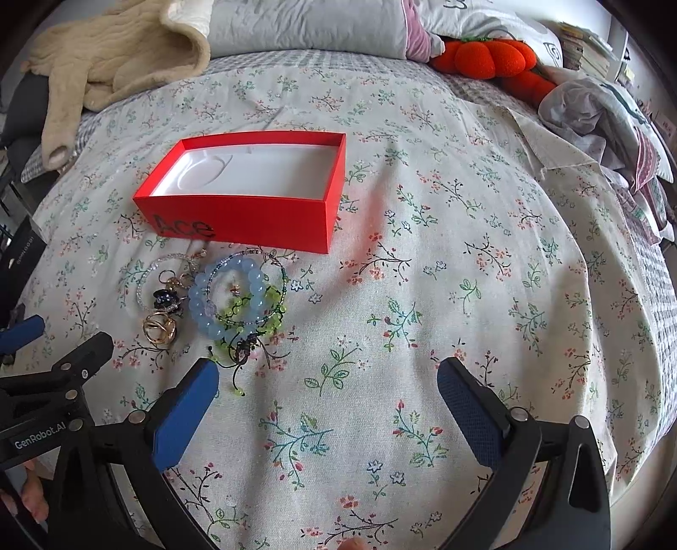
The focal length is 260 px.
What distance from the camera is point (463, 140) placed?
1.118 ft

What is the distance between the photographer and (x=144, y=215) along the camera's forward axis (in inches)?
7.70

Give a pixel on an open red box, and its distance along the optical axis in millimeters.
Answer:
(250, 220), 184 millimeters

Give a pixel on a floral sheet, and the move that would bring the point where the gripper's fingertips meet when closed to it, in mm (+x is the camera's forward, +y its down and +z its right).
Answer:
(423,254), offset (87, -64, 80)

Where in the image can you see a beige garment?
[106, 64]

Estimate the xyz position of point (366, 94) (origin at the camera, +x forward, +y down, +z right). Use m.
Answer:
(0.359, -0.333, 0.061)

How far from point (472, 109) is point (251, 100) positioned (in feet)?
1.37

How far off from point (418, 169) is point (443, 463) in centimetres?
28.9

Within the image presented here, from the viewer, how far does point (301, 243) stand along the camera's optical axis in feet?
0.66

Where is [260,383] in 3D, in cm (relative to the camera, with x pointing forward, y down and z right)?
(15.9, 6.4, -4.6)

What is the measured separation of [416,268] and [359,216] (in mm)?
72

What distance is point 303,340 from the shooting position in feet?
0.58

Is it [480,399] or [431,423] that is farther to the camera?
[431,423]

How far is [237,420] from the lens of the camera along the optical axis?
5.68 inches

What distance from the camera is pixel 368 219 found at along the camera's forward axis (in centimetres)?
23.0

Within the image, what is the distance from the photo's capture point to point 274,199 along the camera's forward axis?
16.1cm

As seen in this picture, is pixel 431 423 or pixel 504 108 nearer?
pixel 431 423

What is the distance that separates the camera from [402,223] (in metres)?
0.22
